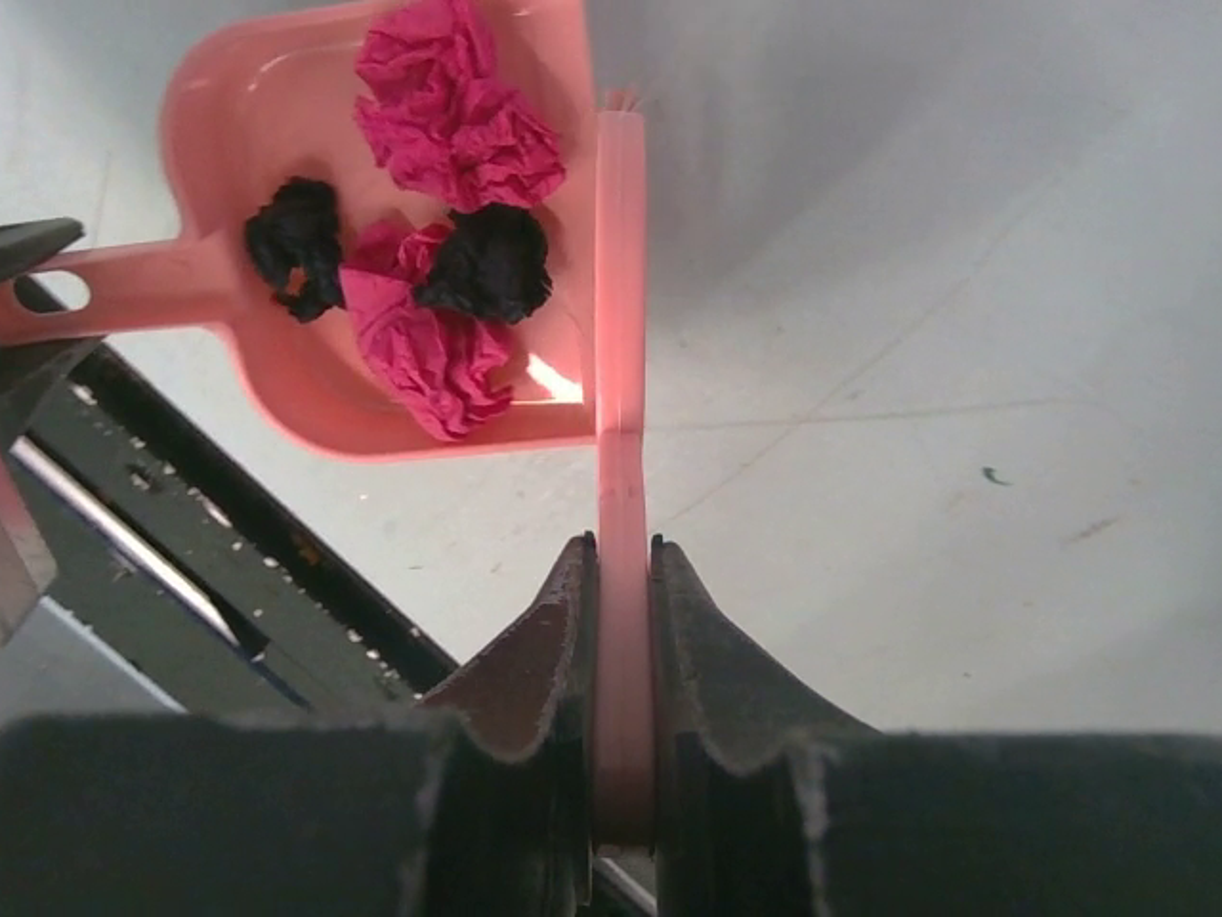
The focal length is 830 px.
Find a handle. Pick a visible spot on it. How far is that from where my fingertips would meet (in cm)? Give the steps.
Where the fingertips would meet: pixel (626, 552), depth ≈ 14.9 cm
Handle: pixel (159, 281), depth ≈ 25.9 cm
Ahead = object depth − fingertip depth = 25.9 − 14.9 = 11.0 cm
Right of the fingertips ≈ -14.9 cm
Down from the fingertips ≈ -7.3 cm
Distance = √(ahead² + right² + down²) = √(11.0² + (-14.9)² + (-7.3)²) = 19.9 cm
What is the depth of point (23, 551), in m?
0.161
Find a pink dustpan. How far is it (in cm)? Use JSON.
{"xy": [266, 86], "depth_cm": 24.8}
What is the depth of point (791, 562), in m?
0.353
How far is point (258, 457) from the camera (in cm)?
37.3
